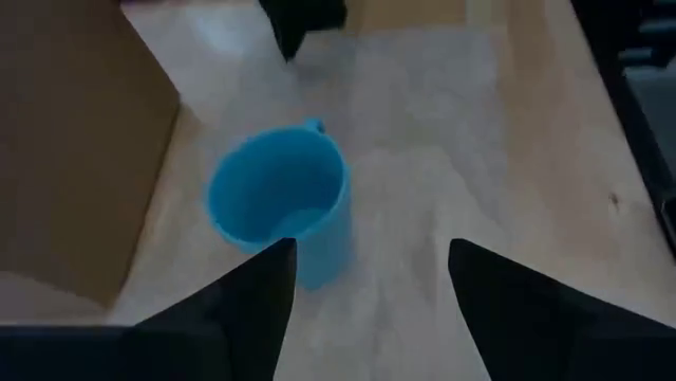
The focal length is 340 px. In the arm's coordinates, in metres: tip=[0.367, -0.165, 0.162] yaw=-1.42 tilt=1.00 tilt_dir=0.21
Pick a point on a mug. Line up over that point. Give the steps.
Mug: pixel (281, 201)
Spot straight below the gripper: (379, 357)
Gap right in the picture ~ -0.071 m
Gap up in the picture ~ 0.113 m
Picture right, in the arm's axes = (cos(yaw), sin(yaw)) = (cos(-1.42), sin(-1.42)) = (0.150, -0.989)
Picture up, in the arm's axes = (-sin(yaw), cos(yaw)) = (0.989, 0.150)
Move = gap right * picture right + gap up * picture up = -0.071 * (0.150, -0.989) + 0.113 * (0.989, 0.150) = (0.101, 0.087) m
Goal = tip + move = (0.367, -0.165) + (0.101, 0.087) = (0.468, -0.078) m
Distance to move = sqrt(0.101**2 + 0.087**2) = 0.133 m
Lined up before the move (within 0.02 m)? 0.133 >= 0.02, so no
